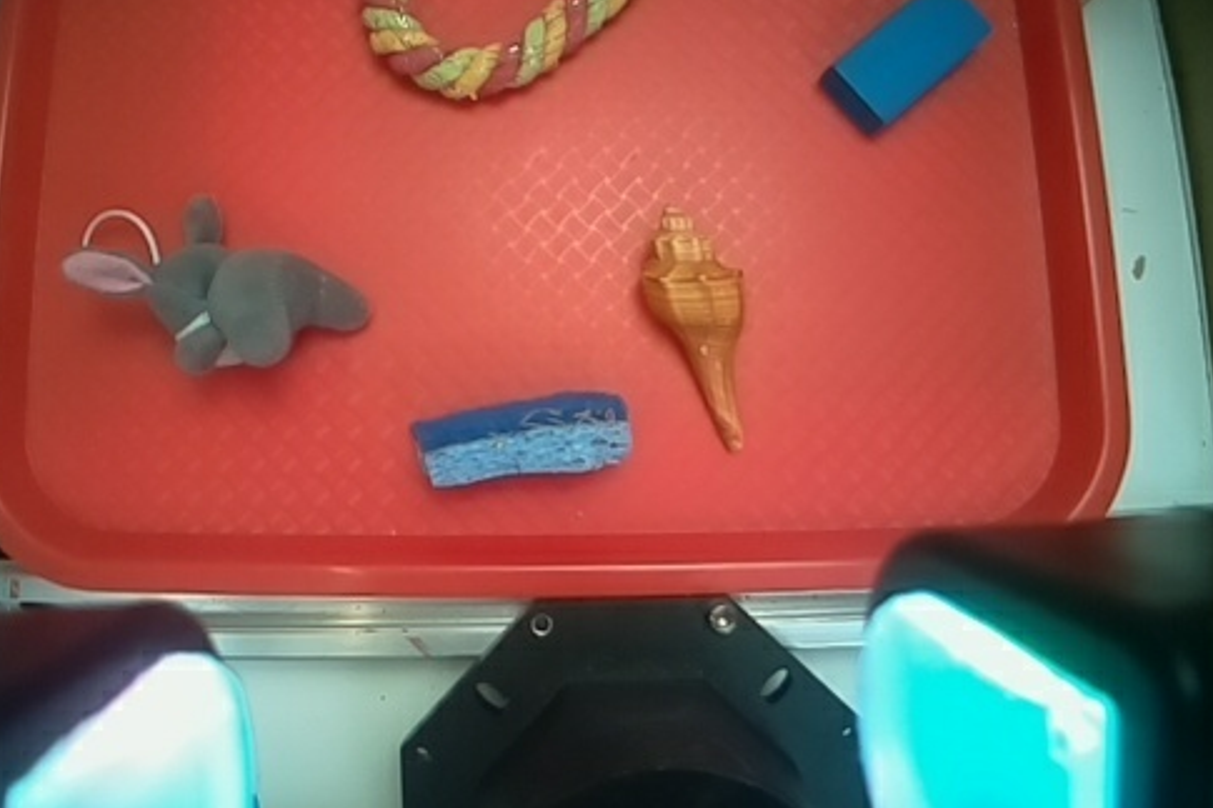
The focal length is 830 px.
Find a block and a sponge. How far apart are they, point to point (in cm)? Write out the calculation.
Block: at (904, 53), depth ≈ 30.5 cm
Sponge: at (523, 441), depth ≈ 27.8 cm
Difference in the image plane ≈ 20.0 cm
Depth difference = 30.5 - 27.8 = 2.7 cm
Distance = sqrt(difference in the image plane^2 + depth difference^2) = sqrt(20.0^2 + 2.7^2) = 20.2 cm
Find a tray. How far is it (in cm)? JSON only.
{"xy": [553, 559], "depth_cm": 27.9}
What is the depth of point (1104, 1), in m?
0.328
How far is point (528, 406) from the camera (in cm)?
28.4
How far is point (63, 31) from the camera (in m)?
0.308
